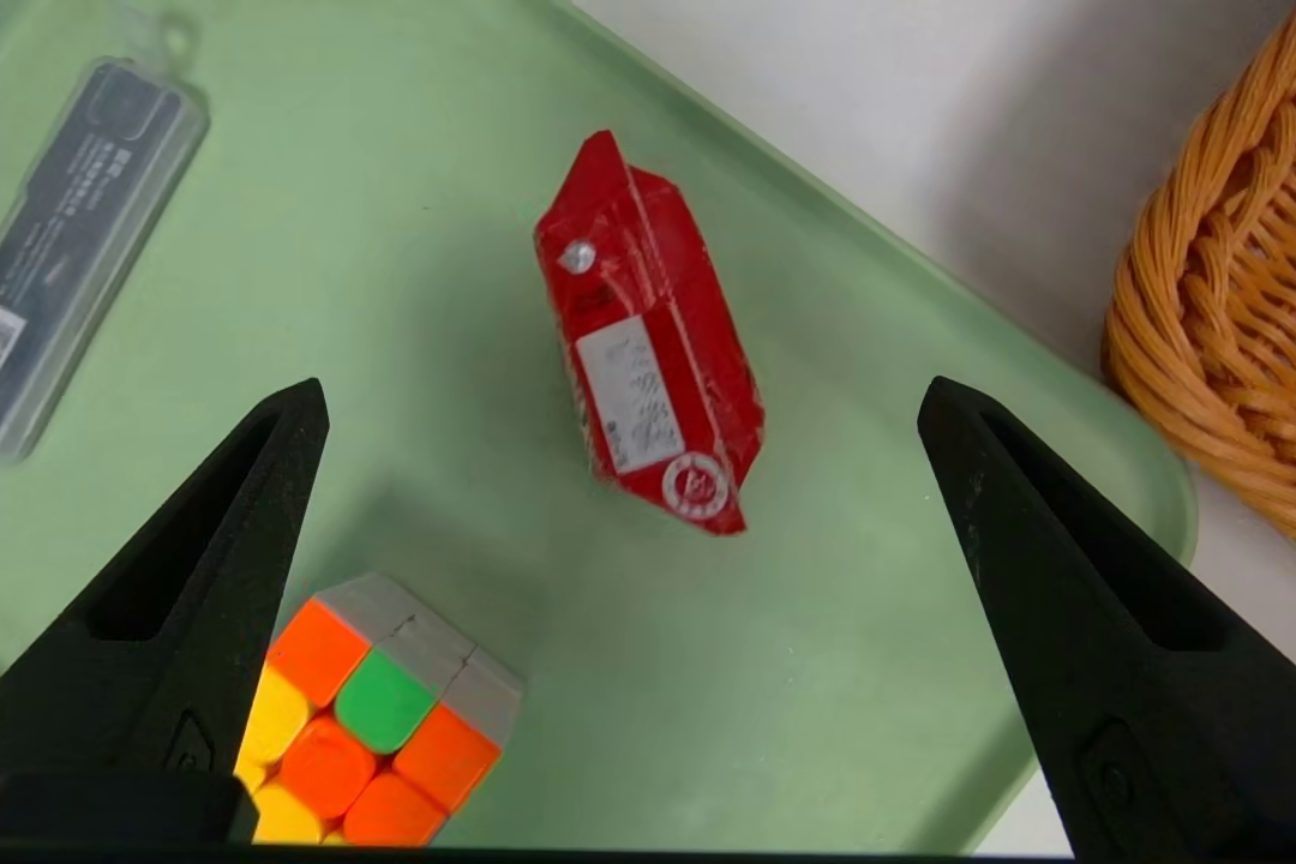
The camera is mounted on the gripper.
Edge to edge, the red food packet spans 0.031m.
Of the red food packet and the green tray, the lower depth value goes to the red food packet.
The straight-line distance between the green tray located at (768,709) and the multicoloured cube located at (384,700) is 0.110m.
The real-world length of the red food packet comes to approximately 0.076m.
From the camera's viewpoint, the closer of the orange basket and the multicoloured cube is the orange basket.
